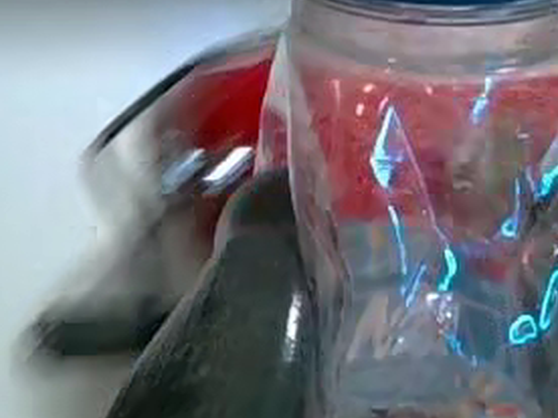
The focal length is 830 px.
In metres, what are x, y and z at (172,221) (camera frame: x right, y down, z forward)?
(-0.050, 0.005, 0.406)

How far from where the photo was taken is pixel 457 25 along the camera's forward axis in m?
0.065

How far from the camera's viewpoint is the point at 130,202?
452 mm

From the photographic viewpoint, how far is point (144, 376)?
6.6 centimetres

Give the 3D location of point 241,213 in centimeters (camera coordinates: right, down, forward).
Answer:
(-0.3, 0.0, 7.9)

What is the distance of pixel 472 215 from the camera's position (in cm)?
7.1

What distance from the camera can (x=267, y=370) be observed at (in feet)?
0.212

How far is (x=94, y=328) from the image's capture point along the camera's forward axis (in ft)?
1.352

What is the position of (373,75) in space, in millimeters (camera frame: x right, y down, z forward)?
(8, -12, 70)

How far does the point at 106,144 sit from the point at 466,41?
43.6cm

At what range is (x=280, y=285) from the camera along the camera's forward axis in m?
0.071

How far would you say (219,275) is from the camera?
0.238 feet

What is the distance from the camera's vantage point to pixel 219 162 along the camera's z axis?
379 millimetres
